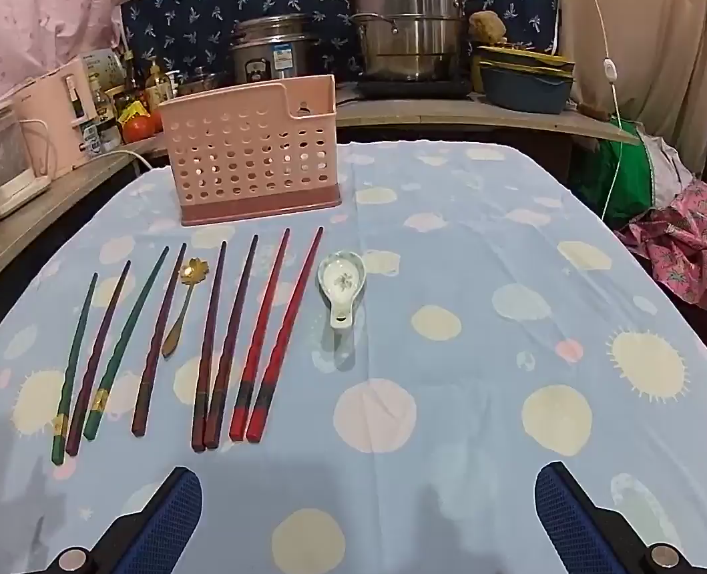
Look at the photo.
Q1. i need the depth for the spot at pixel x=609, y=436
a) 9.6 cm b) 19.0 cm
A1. b

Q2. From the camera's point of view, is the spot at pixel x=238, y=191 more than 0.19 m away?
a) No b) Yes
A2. b

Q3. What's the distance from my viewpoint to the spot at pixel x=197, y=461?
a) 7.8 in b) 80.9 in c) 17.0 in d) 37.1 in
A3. a

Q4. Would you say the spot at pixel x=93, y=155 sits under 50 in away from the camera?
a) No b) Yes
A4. b

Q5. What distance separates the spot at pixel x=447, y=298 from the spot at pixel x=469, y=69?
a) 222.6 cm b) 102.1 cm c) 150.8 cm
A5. b

